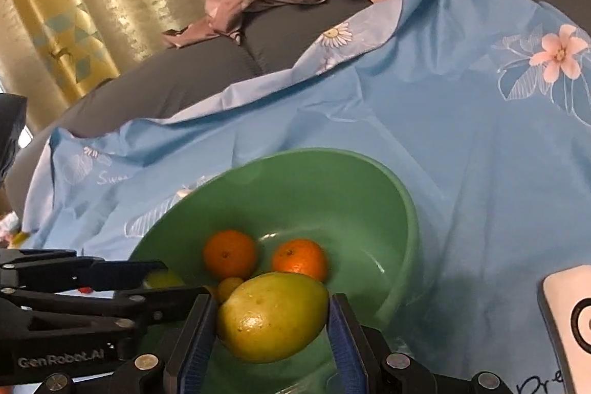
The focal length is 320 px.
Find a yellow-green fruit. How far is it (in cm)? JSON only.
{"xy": [273, 316], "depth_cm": 10.4}
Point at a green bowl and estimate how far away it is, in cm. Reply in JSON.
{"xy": [335, 198], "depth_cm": 24.5}
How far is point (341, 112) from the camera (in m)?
0.435
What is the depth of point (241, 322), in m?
0.105
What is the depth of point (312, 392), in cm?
10.5
